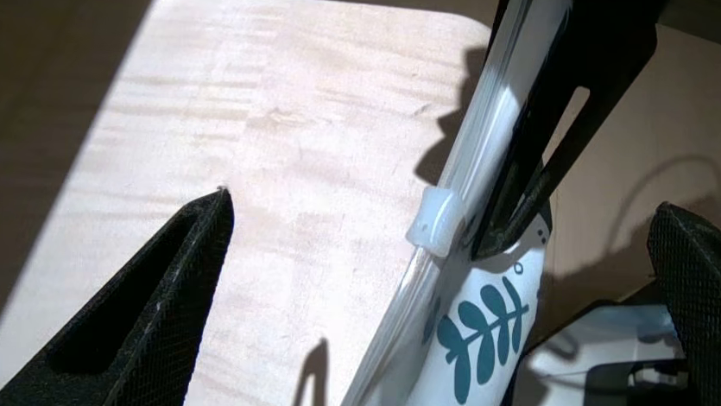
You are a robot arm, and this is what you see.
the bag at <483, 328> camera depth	14.9 cm
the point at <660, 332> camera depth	71.0 cm
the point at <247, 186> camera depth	27.9 cm
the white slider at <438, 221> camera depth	10.5 cm
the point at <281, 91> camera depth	30.4 cm
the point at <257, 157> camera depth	28.7 cm
